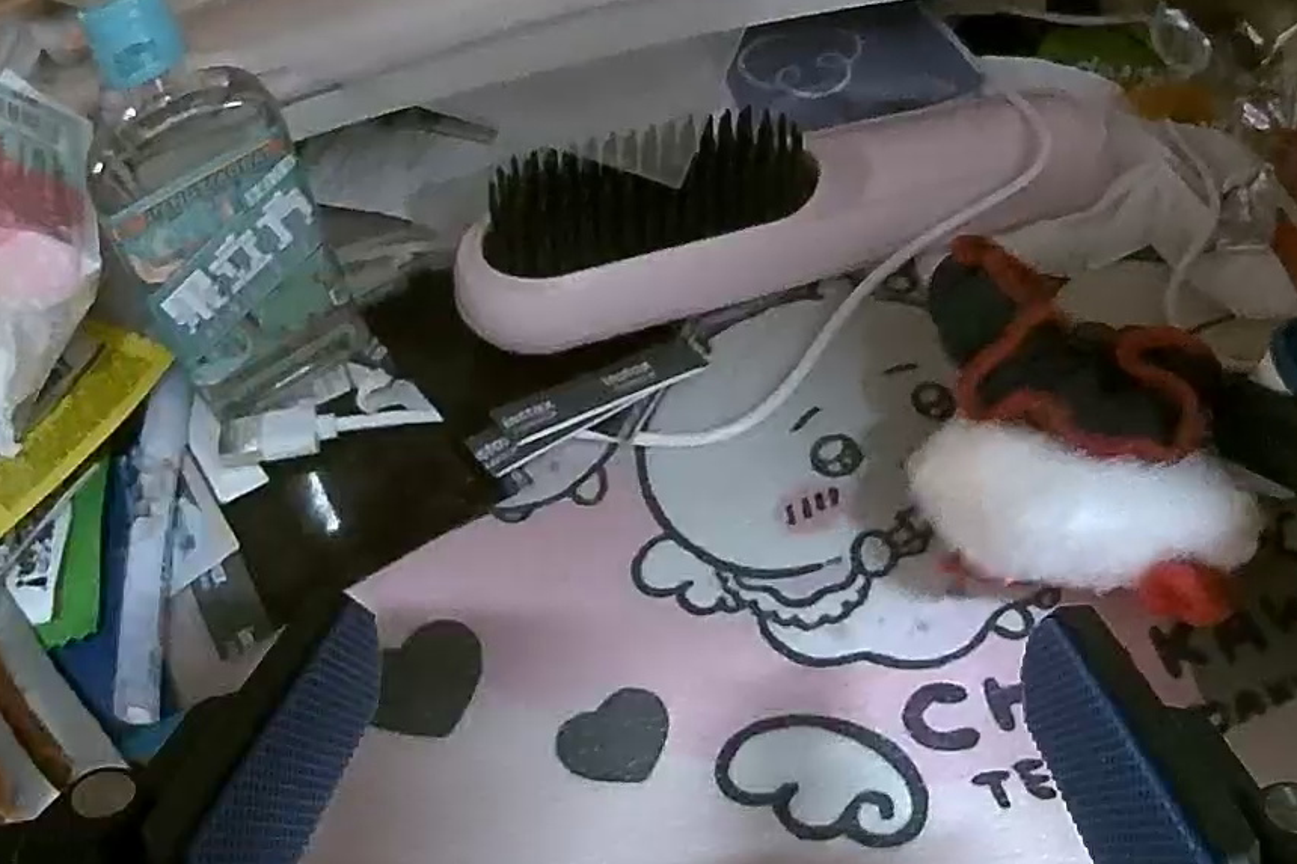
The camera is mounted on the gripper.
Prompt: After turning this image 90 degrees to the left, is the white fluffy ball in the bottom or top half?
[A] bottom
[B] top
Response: B

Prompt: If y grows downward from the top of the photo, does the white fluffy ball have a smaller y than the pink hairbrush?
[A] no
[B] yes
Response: A

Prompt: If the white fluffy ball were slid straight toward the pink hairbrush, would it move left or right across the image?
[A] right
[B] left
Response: B

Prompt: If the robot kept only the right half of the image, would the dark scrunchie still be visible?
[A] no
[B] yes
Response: B

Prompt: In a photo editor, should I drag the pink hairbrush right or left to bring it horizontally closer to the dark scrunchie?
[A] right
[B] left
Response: A

